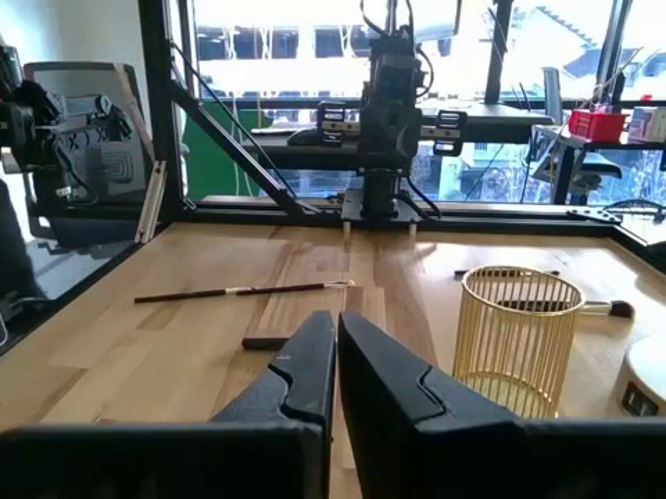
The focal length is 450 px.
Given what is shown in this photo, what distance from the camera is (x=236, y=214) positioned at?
77.8 cm

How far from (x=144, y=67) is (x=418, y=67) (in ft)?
1.375

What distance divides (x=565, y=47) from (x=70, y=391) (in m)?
3.606

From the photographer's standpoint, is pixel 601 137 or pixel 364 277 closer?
pixel 364 277

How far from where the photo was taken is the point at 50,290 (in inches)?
20.36

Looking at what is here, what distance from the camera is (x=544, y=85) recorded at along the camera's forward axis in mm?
3099

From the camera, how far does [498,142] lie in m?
1.166

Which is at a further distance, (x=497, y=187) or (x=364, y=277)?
(x=497, y=187)

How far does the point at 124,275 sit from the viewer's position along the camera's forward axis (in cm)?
57.5

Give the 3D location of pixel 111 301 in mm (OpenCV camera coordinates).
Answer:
(-257, 60, 506)

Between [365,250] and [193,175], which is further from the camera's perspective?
[193,175]

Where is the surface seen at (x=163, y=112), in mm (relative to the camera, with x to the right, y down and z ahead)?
(-274, -220, 709)

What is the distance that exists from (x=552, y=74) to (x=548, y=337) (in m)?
3.246

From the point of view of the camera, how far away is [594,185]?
3.071 m

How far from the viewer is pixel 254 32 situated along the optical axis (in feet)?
9.035

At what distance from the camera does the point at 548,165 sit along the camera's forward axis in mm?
2966

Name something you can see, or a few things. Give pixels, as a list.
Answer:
- small gold wire cup [518, 340]

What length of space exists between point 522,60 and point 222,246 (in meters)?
3.161
